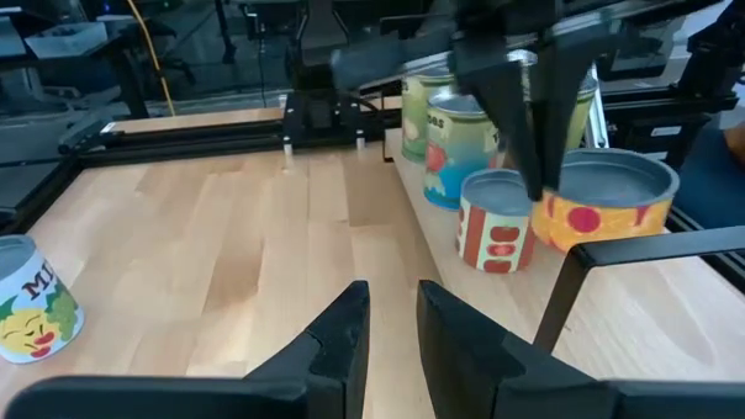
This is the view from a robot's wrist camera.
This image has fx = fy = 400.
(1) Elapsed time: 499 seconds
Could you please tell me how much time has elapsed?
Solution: The elapsed time is 499 seconds.
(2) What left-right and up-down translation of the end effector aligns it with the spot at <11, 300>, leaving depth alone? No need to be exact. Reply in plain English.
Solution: Shift it 26 centimeters to the left and 10 centimeters down.
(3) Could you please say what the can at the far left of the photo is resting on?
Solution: The wooden tabletop
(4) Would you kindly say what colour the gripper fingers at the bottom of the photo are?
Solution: They are black.
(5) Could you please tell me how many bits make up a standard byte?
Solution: Eight bits
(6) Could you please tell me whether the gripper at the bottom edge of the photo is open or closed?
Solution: The gripper is open, with a gap between its two fingers.
